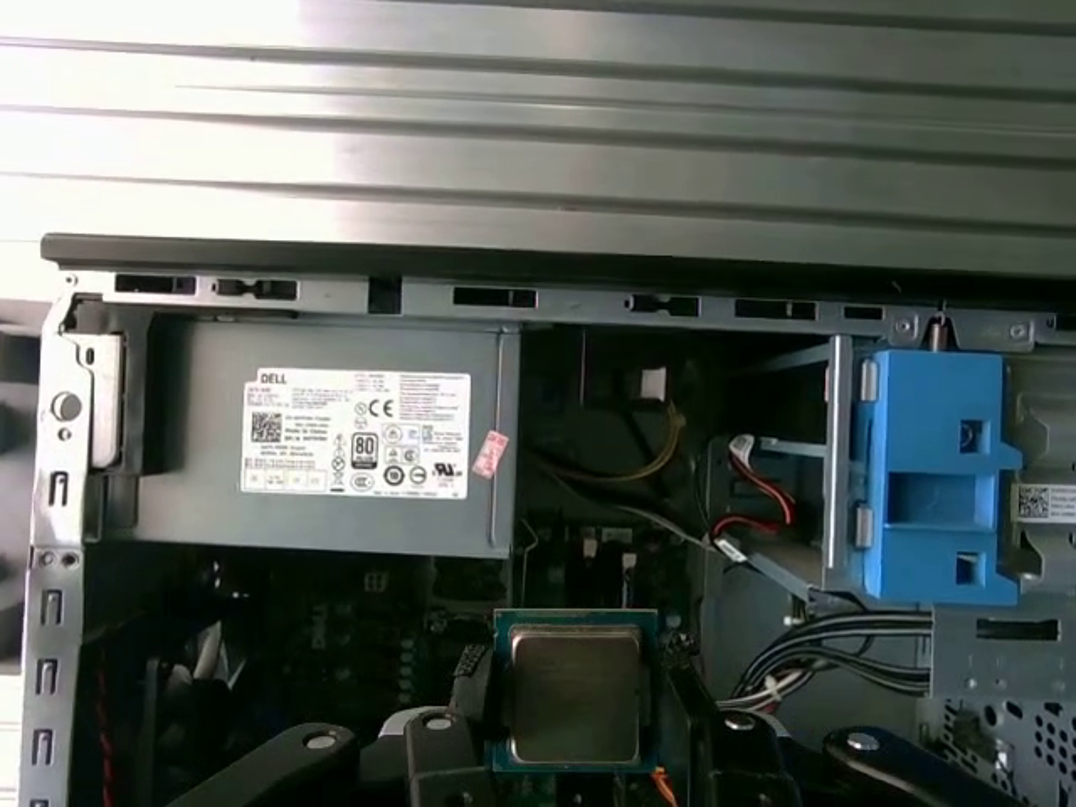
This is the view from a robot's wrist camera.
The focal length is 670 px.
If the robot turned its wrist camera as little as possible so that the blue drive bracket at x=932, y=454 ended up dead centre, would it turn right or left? right
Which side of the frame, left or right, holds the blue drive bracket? right
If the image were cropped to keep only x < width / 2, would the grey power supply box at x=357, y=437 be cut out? no
